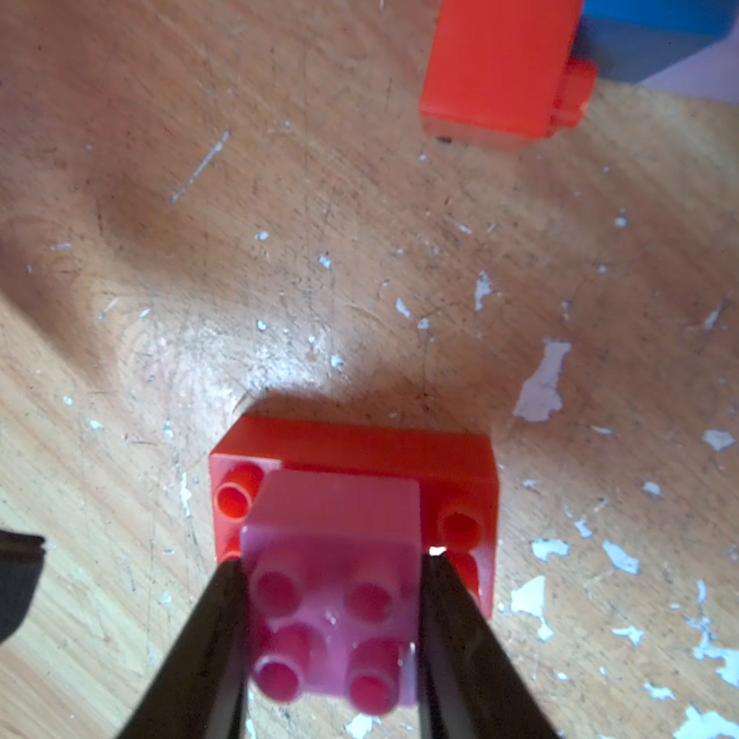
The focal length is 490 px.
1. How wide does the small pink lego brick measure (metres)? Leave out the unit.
0.028
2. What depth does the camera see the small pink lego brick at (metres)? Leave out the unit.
0.083
